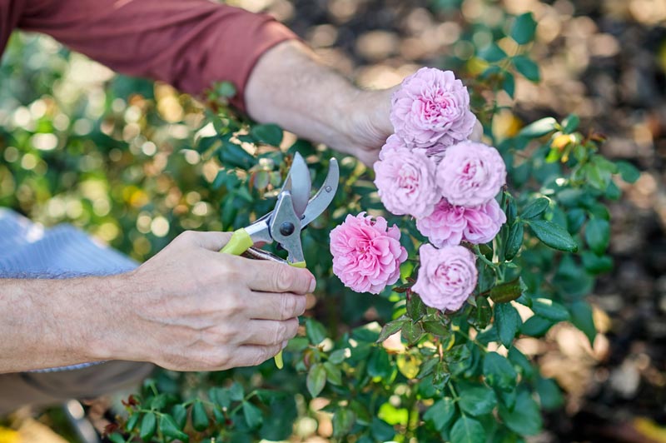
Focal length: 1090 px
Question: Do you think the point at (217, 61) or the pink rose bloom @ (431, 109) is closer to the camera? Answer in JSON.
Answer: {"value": "pink rose bloom @ (431, 109)"}

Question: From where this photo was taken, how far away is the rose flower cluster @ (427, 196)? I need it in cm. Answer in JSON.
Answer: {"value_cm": 82.0}

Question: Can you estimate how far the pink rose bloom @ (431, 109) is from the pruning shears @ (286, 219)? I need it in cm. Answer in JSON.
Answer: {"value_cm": 15.9}

